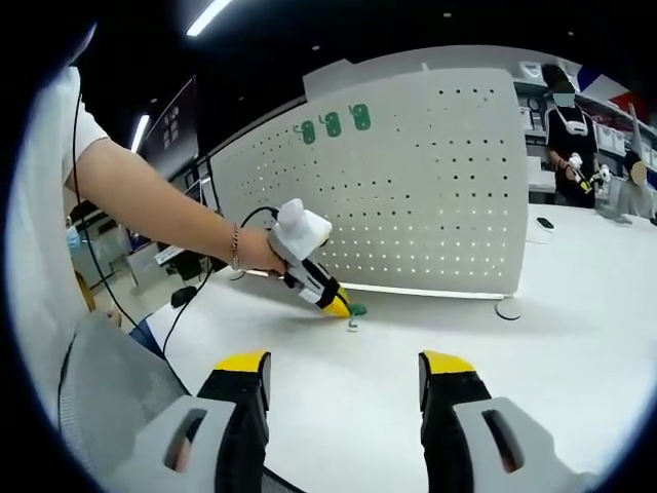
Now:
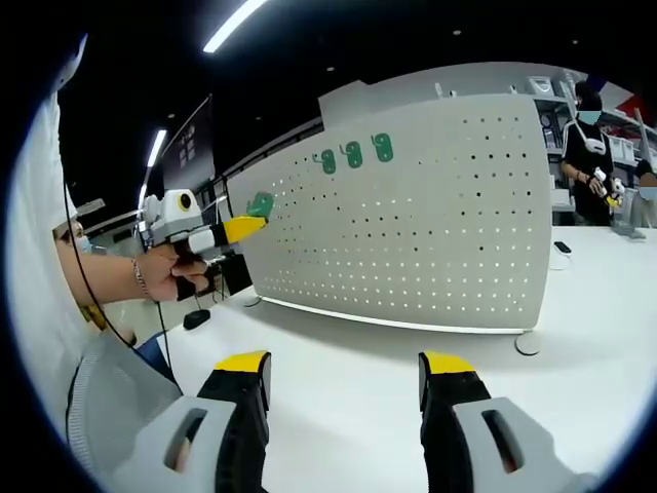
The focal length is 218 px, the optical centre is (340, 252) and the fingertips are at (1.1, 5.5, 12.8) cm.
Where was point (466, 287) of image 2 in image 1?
[444, 250]
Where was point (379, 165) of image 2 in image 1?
[357, 134]
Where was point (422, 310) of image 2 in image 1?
[402, 274]
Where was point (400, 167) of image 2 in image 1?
[378, 135]
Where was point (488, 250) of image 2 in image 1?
[465, 214]
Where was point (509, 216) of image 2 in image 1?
[485, 181]
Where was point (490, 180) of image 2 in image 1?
[465, 147]
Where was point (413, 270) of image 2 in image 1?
[391, 234]
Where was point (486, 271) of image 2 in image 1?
[463, 235]
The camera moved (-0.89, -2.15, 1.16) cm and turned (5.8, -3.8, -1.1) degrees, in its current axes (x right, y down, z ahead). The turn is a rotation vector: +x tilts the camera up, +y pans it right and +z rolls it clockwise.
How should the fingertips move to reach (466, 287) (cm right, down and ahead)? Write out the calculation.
Same point in image 1: (444, 250)
Lens distortion: too large to triangulate
Depth by eye ≈ 29.7 cm
Right of the camera ≈ 19.7 cm
Down from the camera ≈ 5.4 cm
From the fingertips = (right, down, depth) − fingertips = (19.7, 5.4, 29.7) − (1.1, 5.5, 12.8) = (18.6, -0.1, 16.9) cm
Between the fingers? no
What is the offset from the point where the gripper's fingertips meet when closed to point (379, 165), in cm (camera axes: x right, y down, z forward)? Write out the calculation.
Same point in image 1: (357, 134)
Lens distortion: too large to triangulate
Depth by eye ≈ 31.3 cm
Right of the camera ≈ 5.9 cm
Down from the camera ≈ -13.3 cm
From the fingertips = (right, down, depth) − fingertips = (5.9, -13.3, 31.3) − (1.1, 5.5, 12.8) = (4.8, -18.8, 18.5) cm
Between the fingers? no
